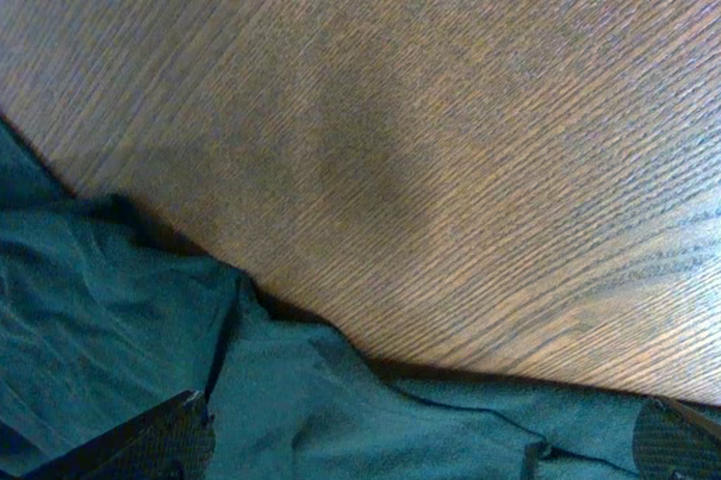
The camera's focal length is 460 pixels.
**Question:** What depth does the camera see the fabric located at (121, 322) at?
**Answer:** 225 mm.

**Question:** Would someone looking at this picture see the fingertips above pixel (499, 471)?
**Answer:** Yes.

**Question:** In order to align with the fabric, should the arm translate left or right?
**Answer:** Left.

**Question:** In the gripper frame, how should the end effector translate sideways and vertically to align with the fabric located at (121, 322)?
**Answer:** Left: 152 mm, down: 56 mm.

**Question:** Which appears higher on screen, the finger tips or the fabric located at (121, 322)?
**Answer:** The fabric located at (121, 322).

